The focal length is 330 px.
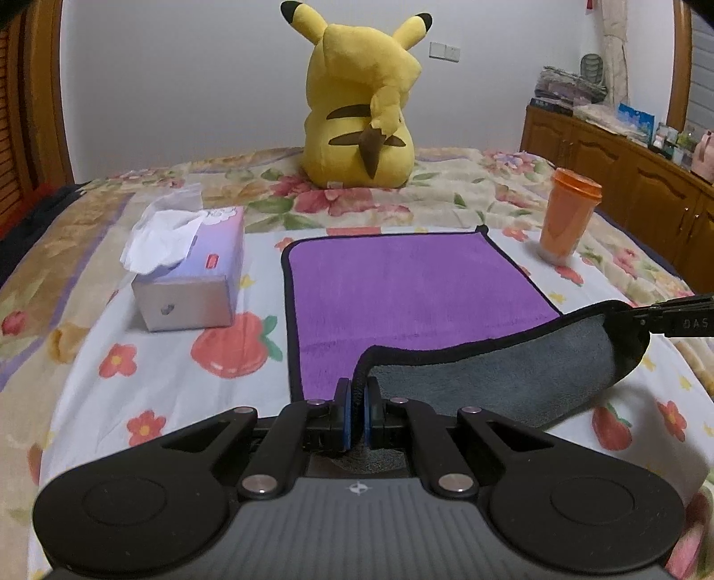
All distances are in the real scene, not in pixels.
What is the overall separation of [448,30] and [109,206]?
1669 mm

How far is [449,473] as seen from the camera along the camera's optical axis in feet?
0.203

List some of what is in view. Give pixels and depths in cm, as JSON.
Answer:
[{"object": "bedspread", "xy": [169, 393], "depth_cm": 21.9}, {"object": "yellow plush toy", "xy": [361, 116], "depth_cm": 55.3}, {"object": "tissue box", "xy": [192, 285], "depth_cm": 24.9}, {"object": "towel", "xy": [401, 285], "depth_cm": 34.5}, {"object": "wooden cabinet", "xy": [625, 169], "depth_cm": 100.3}]

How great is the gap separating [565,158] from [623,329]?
1640 mm

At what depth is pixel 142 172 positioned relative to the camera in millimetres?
673

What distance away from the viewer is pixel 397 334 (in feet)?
0.945

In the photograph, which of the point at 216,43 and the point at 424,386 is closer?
the point at 424,386

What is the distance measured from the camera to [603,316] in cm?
22.0

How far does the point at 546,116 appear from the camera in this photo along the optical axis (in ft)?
4.571

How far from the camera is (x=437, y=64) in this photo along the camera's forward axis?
1310 mm

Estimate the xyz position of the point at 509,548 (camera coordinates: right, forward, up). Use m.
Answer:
(0.024, 0.040, -0.039)

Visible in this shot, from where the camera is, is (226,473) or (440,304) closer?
(226,473)

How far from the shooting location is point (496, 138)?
1639 millimetres

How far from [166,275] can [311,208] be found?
35.1 cm

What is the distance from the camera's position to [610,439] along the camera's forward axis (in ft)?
0.672

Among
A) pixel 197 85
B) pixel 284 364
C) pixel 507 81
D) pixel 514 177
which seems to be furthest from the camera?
pixel 507 81

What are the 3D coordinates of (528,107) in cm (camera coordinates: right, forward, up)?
(98.5, 150.6, 118.7)

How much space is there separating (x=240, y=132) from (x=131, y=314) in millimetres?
1398
